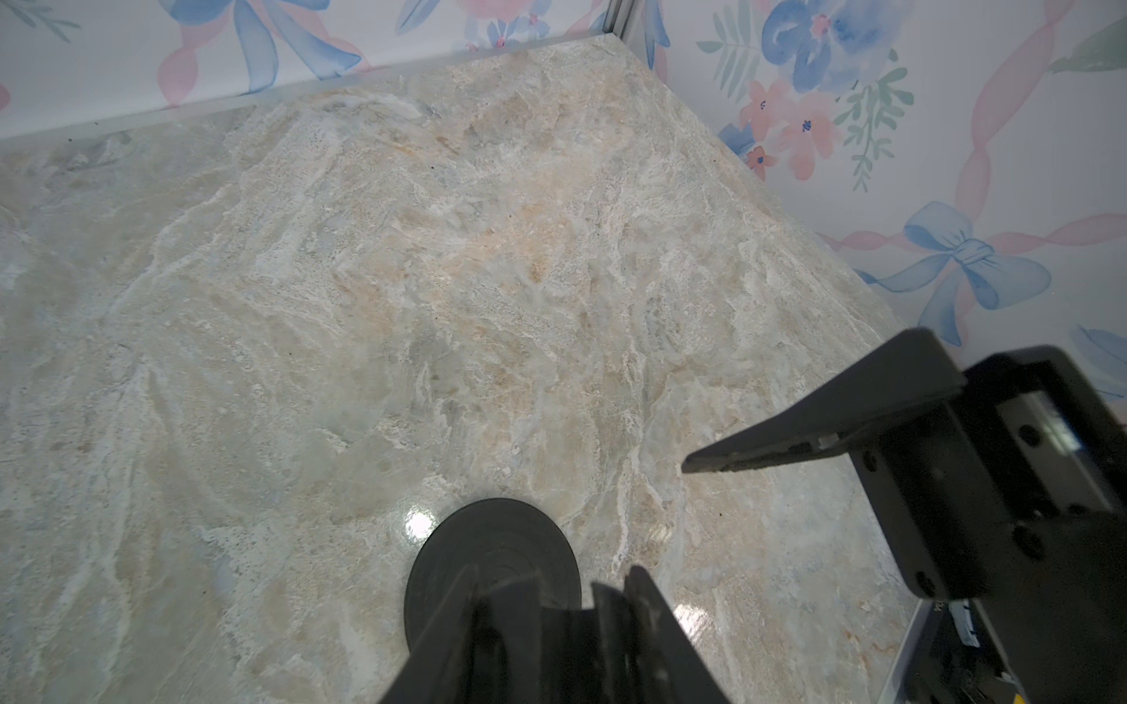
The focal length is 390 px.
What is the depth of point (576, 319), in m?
0.36
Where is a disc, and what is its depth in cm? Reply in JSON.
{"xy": [499, 534], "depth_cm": 26.4}
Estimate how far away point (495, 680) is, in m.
0.06
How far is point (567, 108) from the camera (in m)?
0.49
